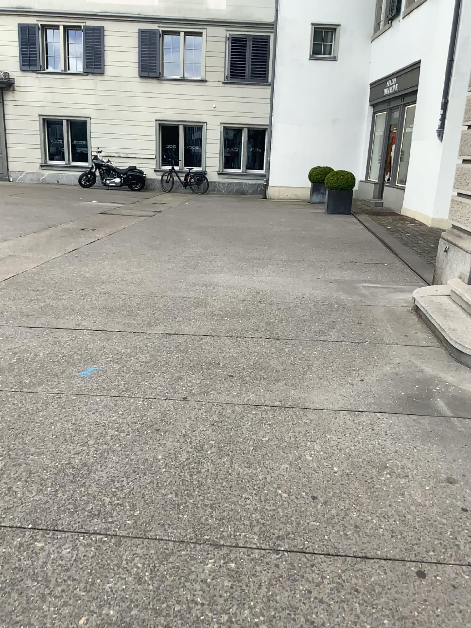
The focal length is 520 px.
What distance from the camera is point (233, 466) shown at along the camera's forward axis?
7.85 ft

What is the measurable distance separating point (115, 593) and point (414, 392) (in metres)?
2.15

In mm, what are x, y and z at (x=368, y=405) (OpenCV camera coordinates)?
(773, 566, 3018)

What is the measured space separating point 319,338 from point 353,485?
1855mm

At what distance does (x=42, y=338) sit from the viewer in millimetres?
3908

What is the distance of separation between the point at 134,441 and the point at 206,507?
0.61 metres

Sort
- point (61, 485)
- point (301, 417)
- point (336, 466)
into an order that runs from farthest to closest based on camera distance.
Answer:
point (301, 417), point (336, 466), point (61, 485)

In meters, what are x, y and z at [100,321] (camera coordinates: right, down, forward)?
(-1.12, 0.12, 4.34)

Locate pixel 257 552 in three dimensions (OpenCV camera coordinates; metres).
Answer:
(0.08, 0.88, 1.88)

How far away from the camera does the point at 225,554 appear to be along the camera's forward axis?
6.12ft

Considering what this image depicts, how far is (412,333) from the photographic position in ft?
13.7

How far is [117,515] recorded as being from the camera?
2047 mm

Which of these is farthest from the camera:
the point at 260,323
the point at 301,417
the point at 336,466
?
the point at 260,323

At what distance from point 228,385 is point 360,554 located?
58.8 inches

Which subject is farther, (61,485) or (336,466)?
(336,466)

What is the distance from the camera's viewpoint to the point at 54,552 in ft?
6.05

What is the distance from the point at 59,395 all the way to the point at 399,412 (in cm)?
196

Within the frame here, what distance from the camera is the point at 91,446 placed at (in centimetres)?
251

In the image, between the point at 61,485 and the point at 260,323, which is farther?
the point at 260,323

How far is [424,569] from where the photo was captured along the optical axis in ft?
5.98

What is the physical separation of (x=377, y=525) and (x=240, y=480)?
0.60 m

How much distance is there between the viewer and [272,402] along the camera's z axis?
3.02 metres

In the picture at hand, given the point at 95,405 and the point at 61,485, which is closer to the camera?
the point at 61,485
